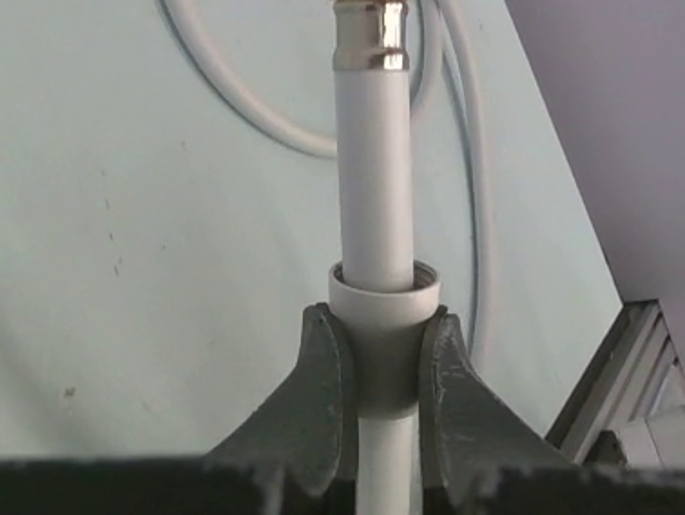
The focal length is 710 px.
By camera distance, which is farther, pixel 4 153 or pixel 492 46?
pixel 492 46

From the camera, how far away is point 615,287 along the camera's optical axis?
72.9 centimetres

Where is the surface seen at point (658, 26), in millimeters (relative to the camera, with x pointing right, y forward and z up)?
(305, 650, 223)

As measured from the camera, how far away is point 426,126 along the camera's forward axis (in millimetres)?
525

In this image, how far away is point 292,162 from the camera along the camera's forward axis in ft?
1.400

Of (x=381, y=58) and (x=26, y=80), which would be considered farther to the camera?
(x=26, y=80)

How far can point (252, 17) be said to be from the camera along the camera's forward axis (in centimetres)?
42.1

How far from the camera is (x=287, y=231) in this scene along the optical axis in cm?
41.6

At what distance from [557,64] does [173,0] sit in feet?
1.566

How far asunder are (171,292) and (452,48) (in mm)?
334

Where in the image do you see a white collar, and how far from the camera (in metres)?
(379,300), 0.140 metres

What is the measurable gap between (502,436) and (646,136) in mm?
706

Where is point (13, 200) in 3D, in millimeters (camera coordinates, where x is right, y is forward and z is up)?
(-138, 308, 24)

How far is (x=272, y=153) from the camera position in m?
0.417

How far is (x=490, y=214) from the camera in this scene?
566 mm

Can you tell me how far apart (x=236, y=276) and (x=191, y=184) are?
54mm

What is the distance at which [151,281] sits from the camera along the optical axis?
34.7 centimetres

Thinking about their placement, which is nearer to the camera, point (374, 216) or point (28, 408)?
point (374, 216)
